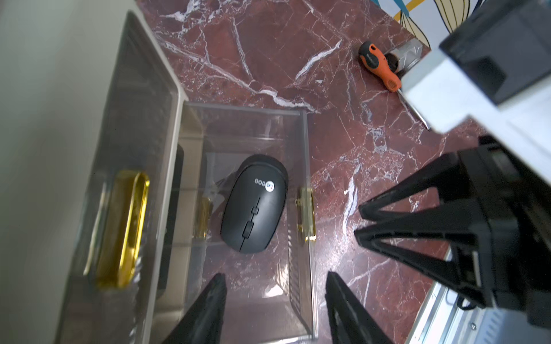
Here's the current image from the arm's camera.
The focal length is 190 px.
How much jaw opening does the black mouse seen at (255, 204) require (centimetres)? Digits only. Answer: 5.5
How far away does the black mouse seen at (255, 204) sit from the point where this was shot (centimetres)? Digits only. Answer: 19.0
